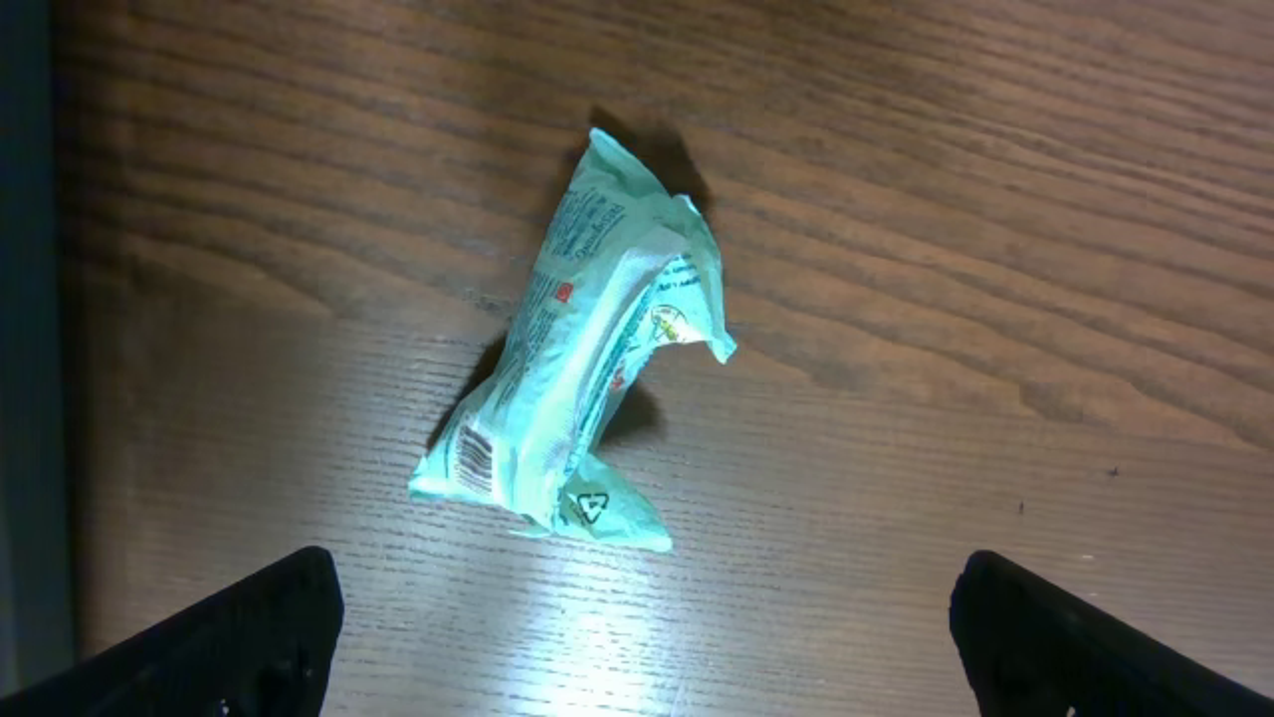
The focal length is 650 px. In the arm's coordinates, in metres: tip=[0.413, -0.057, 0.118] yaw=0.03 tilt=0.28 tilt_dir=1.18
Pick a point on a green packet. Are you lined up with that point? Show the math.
Green packet: pixel (622, 297)
Going straight down, the gripper lands at: (604, 425)
Offset right in the picture ≈ 0.005 m
Offset up in the picture ≈ 0.035 m
Picture right, in the arm's axes = (cos(yaw), sin(yaw)) = (cos(0.03), sin(0.03)) = (1.000, 0.030)
Picture up, in the arm's axes = (-sin(yaw), cos(yaw)) = (-0.030, 1.000)
Move = offset right * picture right + offset up * picture up = 0.005 * (1.000, 0.030) + 0.035 * (-0.030, 1.000) = (0.004, 0.035) m
New position = tip + move = (0.413, -0.057) + (0.004, 0.035) = (0.417, -0.022) m
Distance to move = sqrt(0.004^2 + 0.035^2) = 0.035 m
Lined up (within 0.02 m)? 0.035 >= 0.02, so no
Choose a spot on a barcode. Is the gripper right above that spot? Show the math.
Barcode: pixel (474, 447)
Going straight down, the gripper lands at: (604, 425)
Offset right in the picture ≈ -0.035 m
Offset up in the picture ≈ -0.008 m
Picture right, in the arm's axes = (cos(yaw), sin(yaw)) = (cos(0.03), sin(0.03)) = (1.000, 0.030)
Picture up, in the arm's axes = (-sin(yaw), cos(yaw)) = (-0.030, 1.000)
Move = offset right * picture right + offset up * picture up = -0.035 * (1.000, 0.030) + (-0.008) * (-0.030, 1.000) = (-0.035, -0.009) m
New position = tip + move = (0.413, -0.057) + (-0.035, -0.009) = (0.378, -0.066) m
Distance to move = sqrt((-0.035)^2 + (-0.009)^2) = 0.036 m
Lined up (within 0.02 m)? 0.036 >= 0.02, so no
